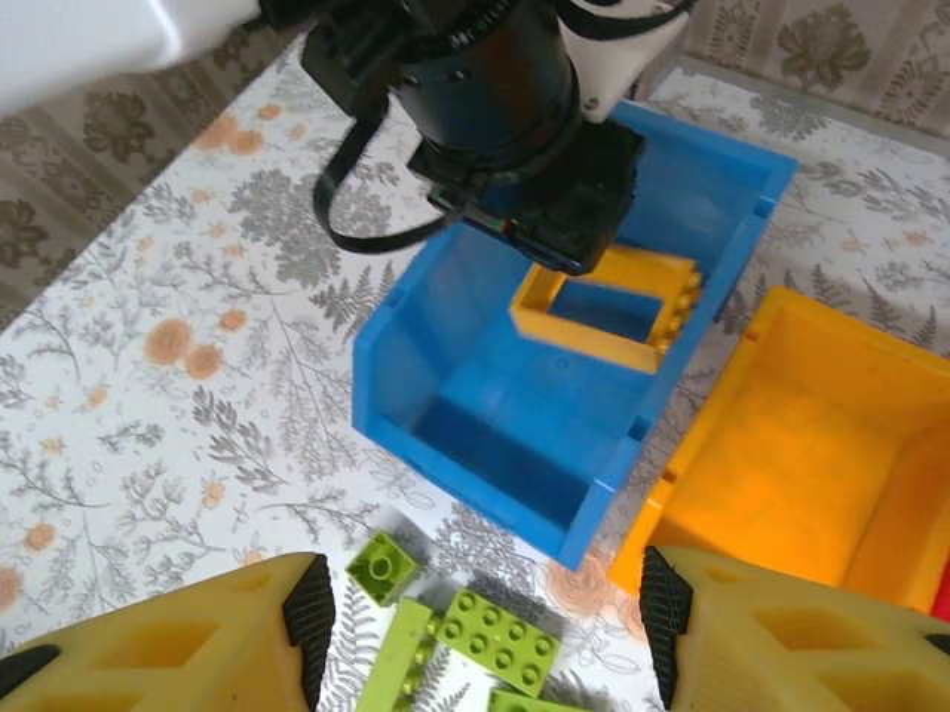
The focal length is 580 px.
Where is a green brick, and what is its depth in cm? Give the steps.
Location: (515, 651)
Endpoints: (449, 612), (548, 671)
Span in pixels = sqrt((548 - 449)^2 + (671 - 612)^2) = 115 px
Physical span ≈ 6.2 cm
Distance = focal length * physical span / span in pixels = 580 * 6.2 / 115 = 31.3 cm
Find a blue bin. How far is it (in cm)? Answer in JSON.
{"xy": [529, 429], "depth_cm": 38.0}
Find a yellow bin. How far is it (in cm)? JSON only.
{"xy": [809, 467], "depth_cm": 34.3}
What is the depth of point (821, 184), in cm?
42.1
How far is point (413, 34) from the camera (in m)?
0.151
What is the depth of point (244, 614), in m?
0.069
